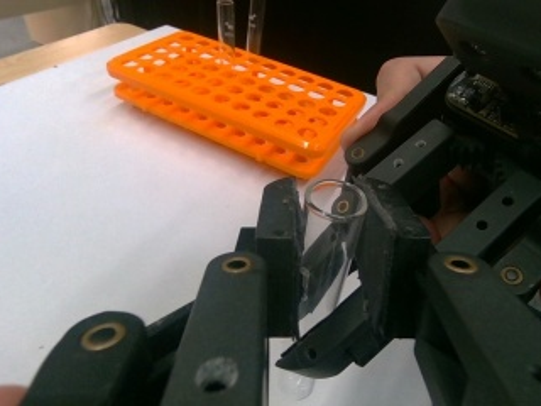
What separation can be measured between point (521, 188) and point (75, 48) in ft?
1.95

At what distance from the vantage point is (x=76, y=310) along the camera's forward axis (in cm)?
23.1

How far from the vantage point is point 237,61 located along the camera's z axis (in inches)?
15.51

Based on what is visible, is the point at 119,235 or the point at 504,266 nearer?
the point at 504,266

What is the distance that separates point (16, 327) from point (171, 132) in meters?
0.22

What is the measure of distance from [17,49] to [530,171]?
2211 mm

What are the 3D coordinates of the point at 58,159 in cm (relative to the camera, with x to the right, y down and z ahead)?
(-18.6, -3.8, 32.9)

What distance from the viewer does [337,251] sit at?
3.52 inches

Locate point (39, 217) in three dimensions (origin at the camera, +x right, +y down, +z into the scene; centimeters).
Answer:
(-17.3, 1.1, 28.2)

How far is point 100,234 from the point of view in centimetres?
27.4

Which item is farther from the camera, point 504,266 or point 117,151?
point 117,151

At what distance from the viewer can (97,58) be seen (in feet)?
1.56

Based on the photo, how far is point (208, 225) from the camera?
290 millimetres

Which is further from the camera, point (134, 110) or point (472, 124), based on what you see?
point (134, 110)

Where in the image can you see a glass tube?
(328, 246)

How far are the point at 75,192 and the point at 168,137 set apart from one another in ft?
0.34

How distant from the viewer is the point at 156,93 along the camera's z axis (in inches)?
13.85

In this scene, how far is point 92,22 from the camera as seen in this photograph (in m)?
1.56
